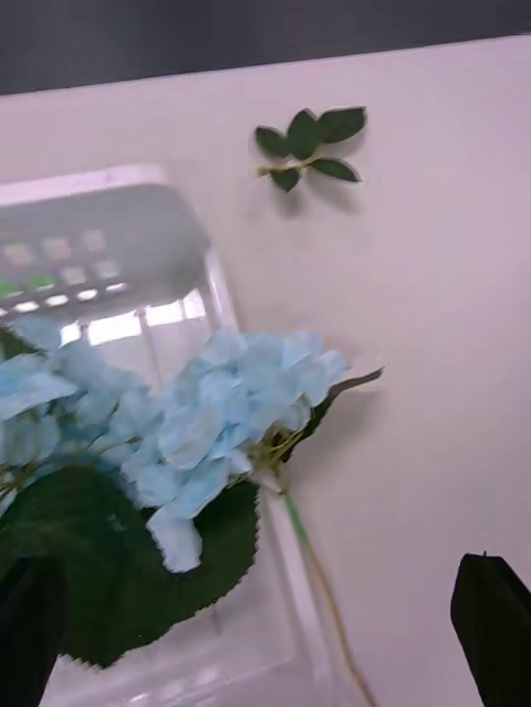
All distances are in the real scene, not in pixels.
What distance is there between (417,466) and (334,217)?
243mm

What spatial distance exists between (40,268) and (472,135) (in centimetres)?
45.1

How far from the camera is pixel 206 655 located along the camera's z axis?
1.015 ft

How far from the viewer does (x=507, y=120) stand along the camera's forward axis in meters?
0.474

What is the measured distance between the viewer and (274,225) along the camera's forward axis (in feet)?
1.335

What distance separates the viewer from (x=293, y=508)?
35.0 cm

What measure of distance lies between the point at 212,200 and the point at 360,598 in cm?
36.6

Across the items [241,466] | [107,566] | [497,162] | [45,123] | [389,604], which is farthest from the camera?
[497,162]

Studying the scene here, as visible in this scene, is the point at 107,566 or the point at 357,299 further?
the point at 357,299

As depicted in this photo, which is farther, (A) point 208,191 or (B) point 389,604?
(A) point 208,191

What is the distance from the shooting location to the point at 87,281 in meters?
0.344

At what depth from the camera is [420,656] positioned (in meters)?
0.340

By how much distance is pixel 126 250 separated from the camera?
0.324 metres

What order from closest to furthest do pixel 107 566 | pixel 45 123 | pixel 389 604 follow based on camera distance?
pixel 107 566
pixel 389 604
pixel 45 123

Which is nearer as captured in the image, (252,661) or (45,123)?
(252,661)

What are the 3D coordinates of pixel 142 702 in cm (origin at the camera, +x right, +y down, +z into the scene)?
(-8.4, 24.2, 29.6)

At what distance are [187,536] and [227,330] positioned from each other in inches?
4.81

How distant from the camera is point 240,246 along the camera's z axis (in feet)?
1.303

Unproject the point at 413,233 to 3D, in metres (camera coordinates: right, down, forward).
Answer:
(0.148, -0.118, 0.425)

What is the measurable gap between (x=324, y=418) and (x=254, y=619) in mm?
163

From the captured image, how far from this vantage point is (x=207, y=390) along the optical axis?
25.2 centimetres

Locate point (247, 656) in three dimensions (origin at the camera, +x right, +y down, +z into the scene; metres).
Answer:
(-0.011, 0.221, 0.311)

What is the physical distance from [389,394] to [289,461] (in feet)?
0.354
